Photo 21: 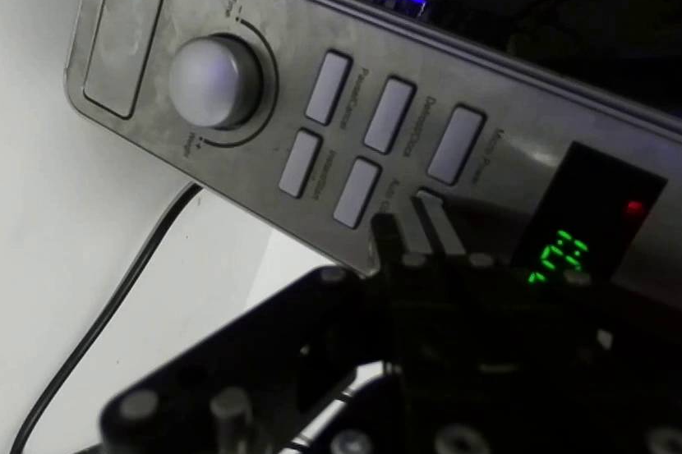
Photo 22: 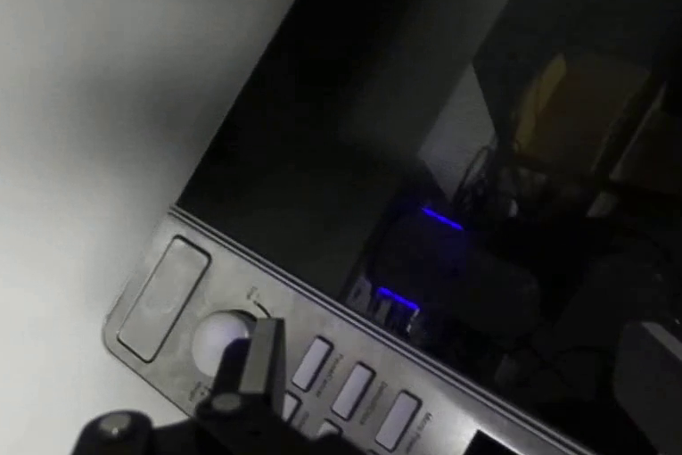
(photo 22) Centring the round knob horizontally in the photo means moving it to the right.
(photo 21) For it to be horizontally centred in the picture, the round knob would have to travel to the right.
